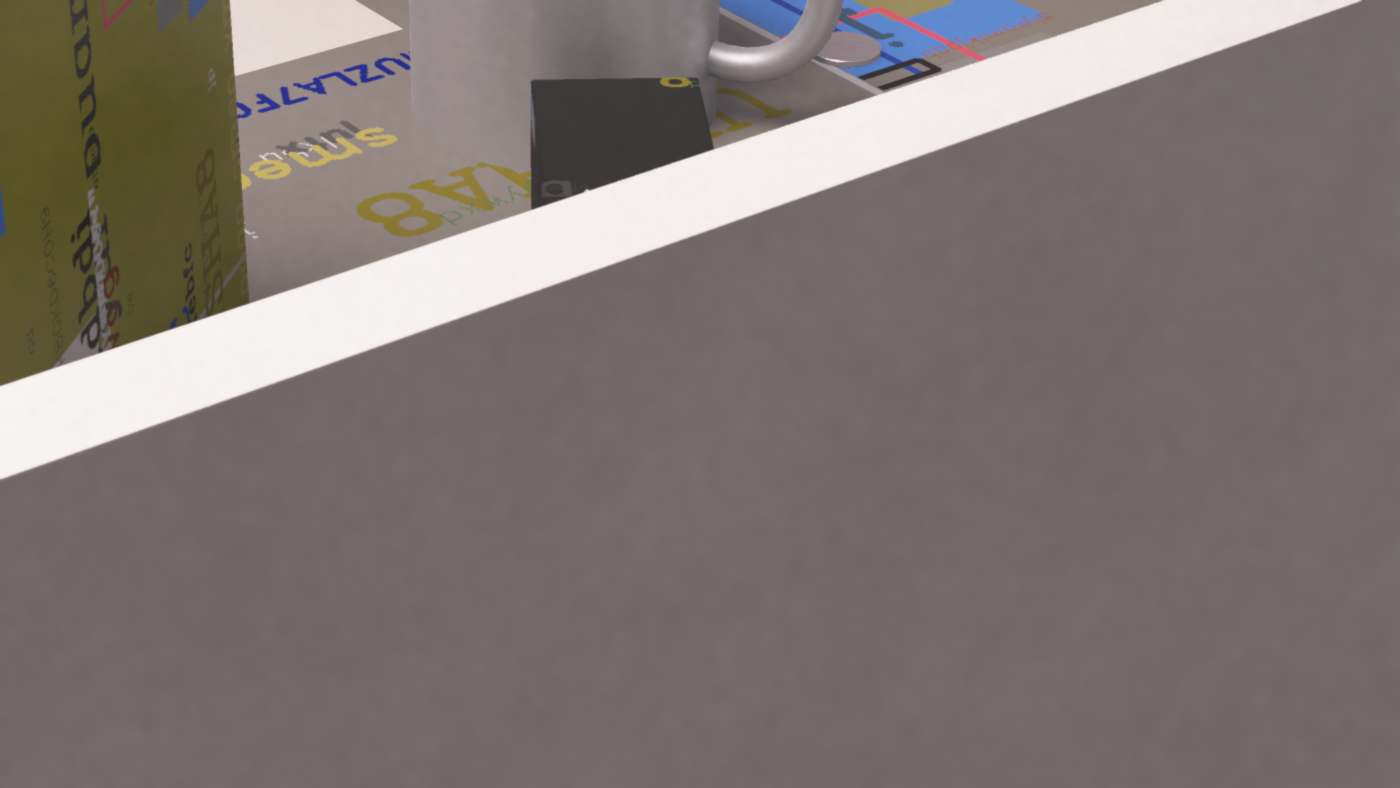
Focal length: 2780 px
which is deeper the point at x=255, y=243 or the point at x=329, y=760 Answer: The point at x=255, y=243.
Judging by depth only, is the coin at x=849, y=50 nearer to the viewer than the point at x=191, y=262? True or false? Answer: False.
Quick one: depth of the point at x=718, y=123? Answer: 80.3 centimetres.
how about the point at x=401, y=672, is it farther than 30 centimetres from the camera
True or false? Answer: True.
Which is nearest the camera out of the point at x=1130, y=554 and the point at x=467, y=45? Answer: The point at x=1130, y=554.
